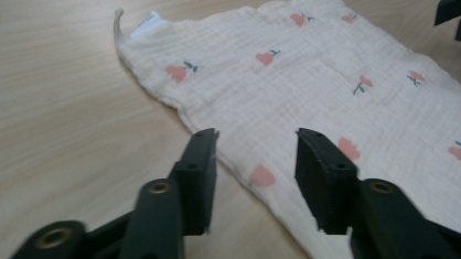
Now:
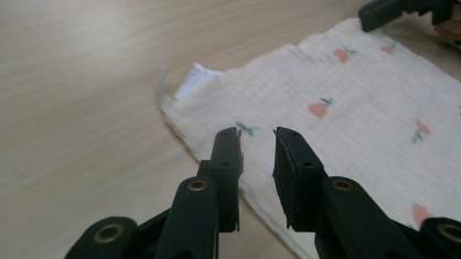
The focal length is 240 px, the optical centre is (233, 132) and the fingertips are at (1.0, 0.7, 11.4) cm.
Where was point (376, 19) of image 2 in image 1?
out of view
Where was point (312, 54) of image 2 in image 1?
[268, 16]
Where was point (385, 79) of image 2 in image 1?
[339, 42]
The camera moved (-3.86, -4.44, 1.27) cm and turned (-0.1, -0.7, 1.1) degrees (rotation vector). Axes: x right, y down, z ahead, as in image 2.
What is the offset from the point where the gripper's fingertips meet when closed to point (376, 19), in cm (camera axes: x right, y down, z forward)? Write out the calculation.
In image 1: out of view, so can't triangulate
Depth by eye ≈ 26.5 cm
Right of the camera ≈ 15.9 cm
Down from the camera ≈ -12.7 cm
From the fingertips = (right, down, depth) − fingertips = (15.9, -12.7, 26.5) − (1.0, 0.7, 11.4) = (14.9, -13.4, 15.1) cm
Between the fingers? no
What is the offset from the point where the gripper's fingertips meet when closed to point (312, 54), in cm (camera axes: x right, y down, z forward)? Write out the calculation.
In image 1: (268, 16)
Lens distortion: small
Corrected for the turn = (268, 16) rotated by (0.1, 0.7, -1.1) degrees = (269, 15)
Parallax in x = 269 − 312 = -43 px
Pixels from centre = 269 − 233 = 36 px
Depth = (focal length × move right − pixels from centre × move ahead) / parallax = (240 × (-3.86) − 36 × 1.27) / (-43) = (-926.4 − 45.72) / (-43) = -972.12 / (-43) = 22.6 cm
Right of the camera = (x − centre x) × depth / focal length = (312 − 233) × 22.6 / 240 = 7.4 cm
Down from the camera = (y − centre y) × depth / focal length = (54 − 132) × 22.6 / 240 = -7.3 cm
From the fingertips = (right, down, depth) − fingertips = (7.4, -7.3, 22.6) − (1.0, 0.7, 11.4) = (6.4, -8.0, 11.2) cm
Between the fingers? no
